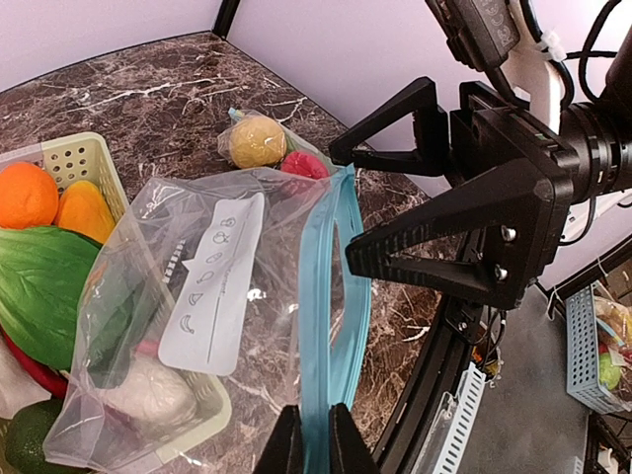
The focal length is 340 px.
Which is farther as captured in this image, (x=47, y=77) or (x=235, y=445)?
(x=47, y=77)

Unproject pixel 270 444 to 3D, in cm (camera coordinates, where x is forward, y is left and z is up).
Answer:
(6.9, 0.9, -4.8)

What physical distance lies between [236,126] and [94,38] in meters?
0.367

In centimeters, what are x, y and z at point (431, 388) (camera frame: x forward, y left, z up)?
(38.2, -15.7, -19.0)

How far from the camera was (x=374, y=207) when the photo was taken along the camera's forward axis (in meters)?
0.530

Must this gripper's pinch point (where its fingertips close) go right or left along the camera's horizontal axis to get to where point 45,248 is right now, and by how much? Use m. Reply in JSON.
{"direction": "left", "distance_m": 0.183}

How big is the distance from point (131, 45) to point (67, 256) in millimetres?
548

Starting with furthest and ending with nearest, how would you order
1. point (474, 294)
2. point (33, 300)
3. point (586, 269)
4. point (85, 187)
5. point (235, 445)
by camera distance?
point (586, 269), point (85, 187), point (235, 445), point (33, 300), point (474, 294)

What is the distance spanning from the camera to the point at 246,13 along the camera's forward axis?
677mm

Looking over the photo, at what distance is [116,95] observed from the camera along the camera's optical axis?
1.413ft

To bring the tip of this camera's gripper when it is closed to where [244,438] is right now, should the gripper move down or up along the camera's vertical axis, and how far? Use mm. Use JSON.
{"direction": "down", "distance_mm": 125}

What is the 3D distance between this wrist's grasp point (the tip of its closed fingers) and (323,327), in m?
0.028

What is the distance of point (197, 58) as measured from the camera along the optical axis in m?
0.571

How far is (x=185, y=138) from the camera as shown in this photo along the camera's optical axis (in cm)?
44.1

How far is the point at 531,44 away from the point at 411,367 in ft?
1.235

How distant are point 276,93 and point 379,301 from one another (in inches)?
16.82

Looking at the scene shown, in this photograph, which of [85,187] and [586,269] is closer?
[85,187]

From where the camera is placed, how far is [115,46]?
0.499 metres

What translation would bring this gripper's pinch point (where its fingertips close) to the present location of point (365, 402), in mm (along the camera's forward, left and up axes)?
(246, -62, -126)

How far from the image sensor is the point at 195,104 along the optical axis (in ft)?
1.613

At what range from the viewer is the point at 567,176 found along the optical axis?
0.306ft

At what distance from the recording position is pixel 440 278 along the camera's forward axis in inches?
5.20

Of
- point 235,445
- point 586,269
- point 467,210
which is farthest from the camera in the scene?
point 586,269

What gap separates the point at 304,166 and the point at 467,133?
0.894 ft

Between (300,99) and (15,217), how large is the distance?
1.784 feet

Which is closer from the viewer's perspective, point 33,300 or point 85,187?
point 33,300

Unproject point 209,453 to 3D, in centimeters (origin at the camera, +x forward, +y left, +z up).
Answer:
(24.2, 8.4, -18.4)
